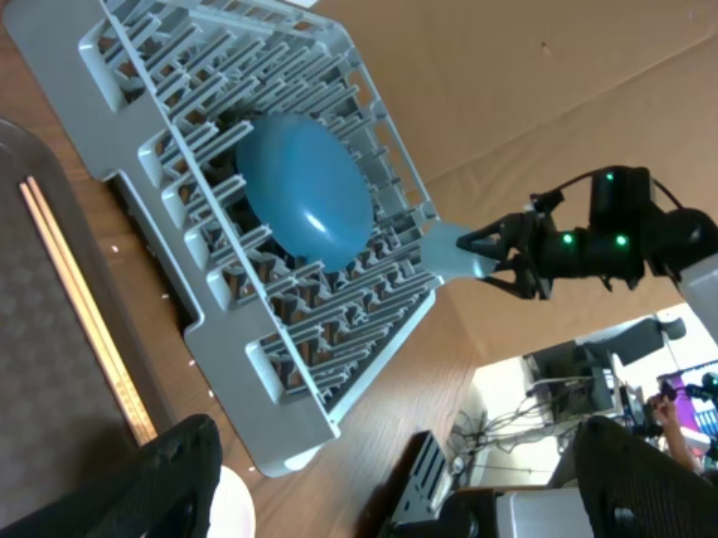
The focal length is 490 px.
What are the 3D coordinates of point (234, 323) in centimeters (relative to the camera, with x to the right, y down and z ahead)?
(-10.8, 4.8, 43.4)

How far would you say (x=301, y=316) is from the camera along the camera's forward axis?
1.971 feet

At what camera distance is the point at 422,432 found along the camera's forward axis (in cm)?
73.2

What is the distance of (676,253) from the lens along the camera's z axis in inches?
17.56

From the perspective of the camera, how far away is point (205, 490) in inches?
3.64

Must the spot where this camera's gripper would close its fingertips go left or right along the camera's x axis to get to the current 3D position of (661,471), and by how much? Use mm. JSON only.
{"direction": "right", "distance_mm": 36}

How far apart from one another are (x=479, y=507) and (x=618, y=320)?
1.864 feet

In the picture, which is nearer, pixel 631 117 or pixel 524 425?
pixel 631 117

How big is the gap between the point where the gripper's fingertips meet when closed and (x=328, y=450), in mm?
498

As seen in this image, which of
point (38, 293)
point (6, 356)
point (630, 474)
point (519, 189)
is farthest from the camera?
point (519, 189)

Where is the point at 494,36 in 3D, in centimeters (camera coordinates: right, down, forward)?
(23.7, -40.8, 83.0)

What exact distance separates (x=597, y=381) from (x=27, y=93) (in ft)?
10.34

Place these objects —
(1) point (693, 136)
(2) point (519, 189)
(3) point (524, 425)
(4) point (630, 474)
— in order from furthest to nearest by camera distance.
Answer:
(3) point (524, 425)
(2) point (519, 189)
(1) point (693, 136)
(4) point (630, 474)

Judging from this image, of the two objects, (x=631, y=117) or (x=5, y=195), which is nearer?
(x=5, y=195)

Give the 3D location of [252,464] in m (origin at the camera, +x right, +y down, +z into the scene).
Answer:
(-0.101, 0.186, 0.472)

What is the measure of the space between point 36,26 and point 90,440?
1.107 ft

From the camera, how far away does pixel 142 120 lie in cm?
41.0

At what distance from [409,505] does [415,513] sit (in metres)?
0.01

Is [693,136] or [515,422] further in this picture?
[515,422]

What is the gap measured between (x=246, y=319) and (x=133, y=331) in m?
0.09

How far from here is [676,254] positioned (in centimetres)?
44.6

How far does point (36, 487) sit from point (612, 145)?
2.870 feet

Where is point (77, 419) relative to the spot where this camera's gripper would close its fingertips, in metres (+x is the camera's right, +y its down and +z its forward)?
(-0.207, 0.073, 0.266)

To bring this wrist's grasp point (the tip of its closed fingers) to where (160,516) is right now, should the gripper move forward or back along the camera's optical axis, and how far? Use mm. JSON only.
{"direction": "back", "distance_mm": 19}

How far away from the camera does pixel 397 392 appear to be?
72.1 cm

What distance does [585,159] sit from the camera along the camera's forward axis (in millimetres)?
827

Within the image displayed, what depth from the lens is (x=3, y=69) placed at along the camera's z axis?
0.42 m
